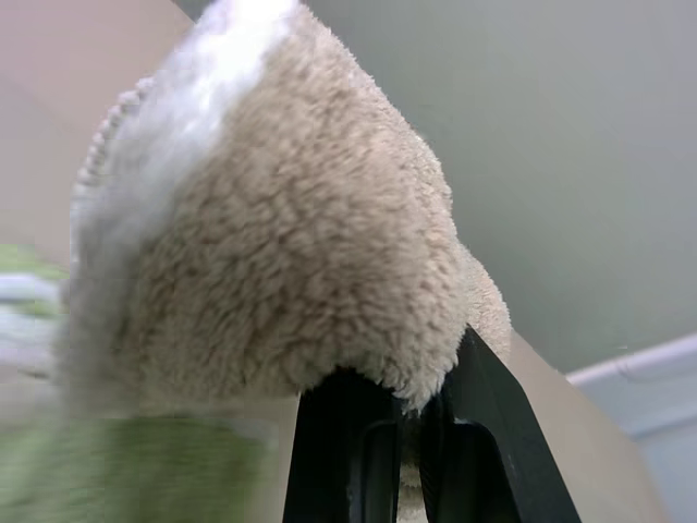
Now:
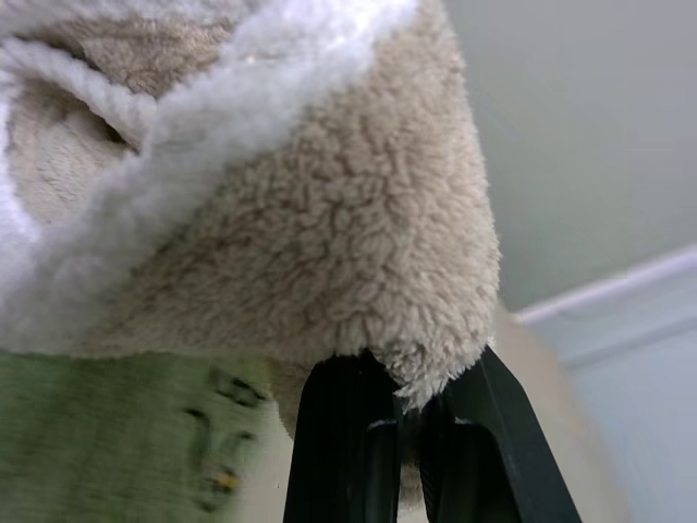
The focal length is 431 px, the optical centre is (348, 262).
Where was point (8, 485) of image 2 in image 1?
out of view
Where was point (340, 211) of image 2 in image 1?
moved
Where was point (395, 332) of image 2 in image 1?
moved
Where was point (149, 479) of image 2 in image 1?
out of view
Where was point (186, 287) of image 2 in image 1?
moved
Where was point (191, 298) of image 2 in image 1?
moved
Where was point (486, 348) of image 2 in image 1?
on the gripper
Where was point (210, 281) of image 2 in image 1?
moved
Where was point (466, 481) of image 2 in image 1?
on the gripper
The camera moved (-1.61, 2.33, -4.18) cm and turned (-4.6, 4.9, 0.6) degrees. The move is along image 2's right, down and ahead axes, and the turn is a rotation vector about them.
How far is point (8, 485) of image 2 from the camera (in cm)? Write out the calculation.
Same point in image 1: out of view, so can't triangulate
Depth by eye ≈ 11.3 cm
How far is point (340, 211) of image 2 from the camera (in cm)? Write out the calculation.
Same point in image 1: it moved, so can't triangulate
Depth by eye ≈ 5.7 cm
